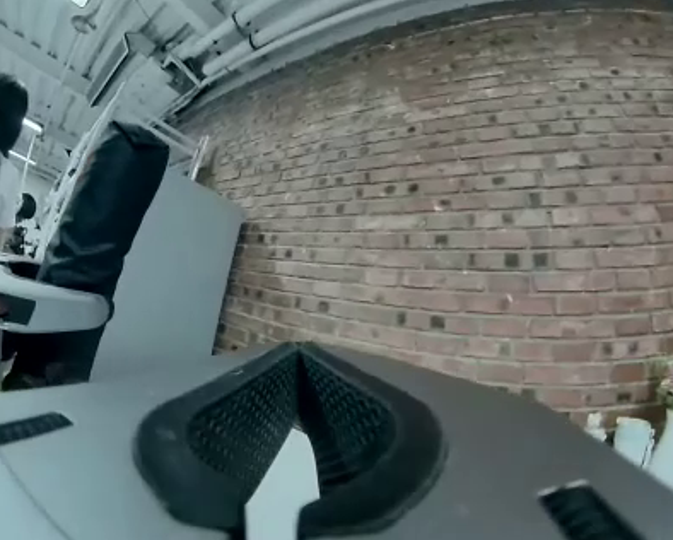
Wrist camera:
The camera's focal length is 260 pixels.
Please report the distance between the lens and pixel (330, 129). -> 1.03 metres
how far pixel (429, 158) from pixel (332, 451) -> 0.90 metres
How far apart, point to point, are pixel (368, 9) and pixel (474, 212)? -> 1.08 metres
I'm trying to tell which is farther from the camera, pixel (332, 451) or pixel (429, 158). -> pixel (429, 158)
